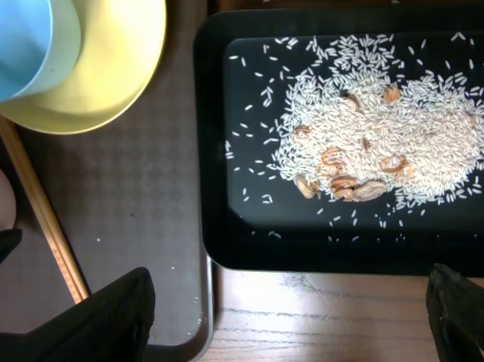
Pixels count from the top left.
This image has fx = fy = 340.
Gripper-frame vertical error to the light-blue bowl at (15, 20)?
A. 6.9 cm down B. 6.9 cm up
B
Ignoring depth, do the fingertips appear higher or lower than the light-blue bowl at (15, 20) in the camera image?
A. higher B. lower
B
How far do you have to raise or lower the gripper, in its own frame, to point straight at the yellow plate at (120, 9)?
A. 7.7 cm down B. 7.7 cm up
B
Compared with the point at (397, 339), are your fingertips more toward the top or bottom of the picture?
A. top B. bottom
A
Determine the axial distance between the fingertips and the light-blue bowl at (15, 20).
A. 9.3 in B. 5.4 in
A
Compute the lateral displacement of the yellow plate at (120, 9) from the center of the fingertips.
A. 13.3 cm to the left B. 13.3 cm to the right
A
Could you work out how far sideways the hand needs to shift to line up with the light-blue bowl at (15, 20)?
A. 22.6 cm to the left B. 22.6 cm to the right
A
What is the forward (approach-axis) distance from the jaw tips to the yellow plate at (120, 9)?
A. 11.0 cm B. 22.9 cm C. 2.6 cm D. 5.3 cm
B
